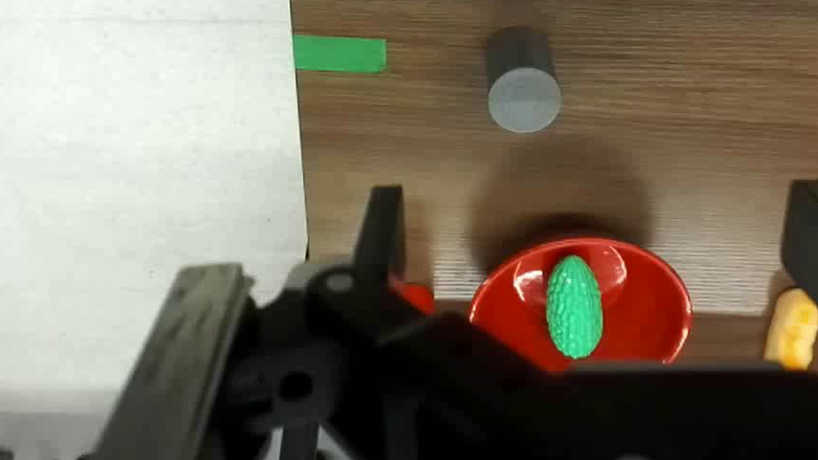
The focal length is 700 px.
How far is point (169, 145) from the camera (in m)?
1.307
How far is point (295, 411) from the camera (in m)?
0.116
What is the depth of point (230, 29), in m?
1.186
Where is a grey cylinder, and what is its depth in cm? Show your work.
Pixel: (524, 89)
Edge pixels: (488, 81), (556, 78)
Size in pixels = √((556 - 488)² + (81 - 78)²) = 68 px
Real size ≈ 3.9 cm
Distance from the camera = focal length × real size / size in pixels = 700 × 3.9 / 68 = 40.1 cm
